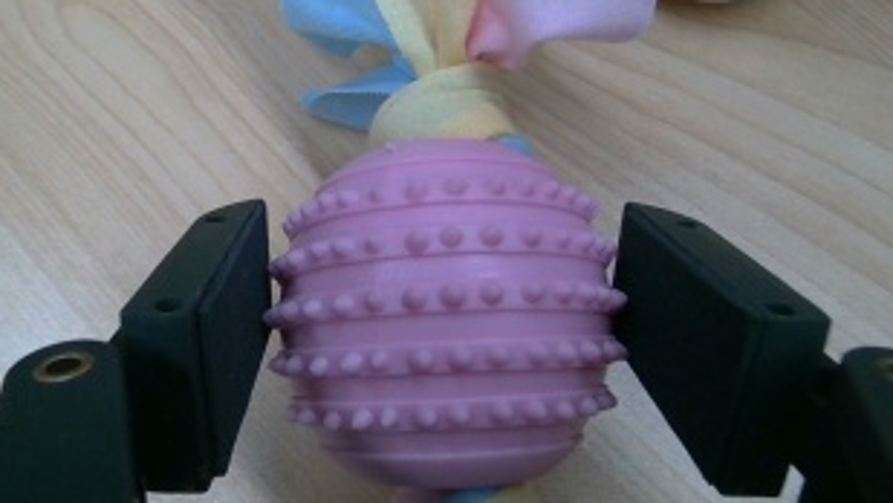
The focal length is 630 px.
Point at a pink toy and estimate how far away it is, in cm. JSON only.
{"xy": [440, 313], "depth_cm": 7.3}
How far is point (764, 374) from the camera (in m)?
0.069
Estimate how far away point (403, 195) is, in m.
0.078
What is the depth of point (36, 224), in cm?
14.2
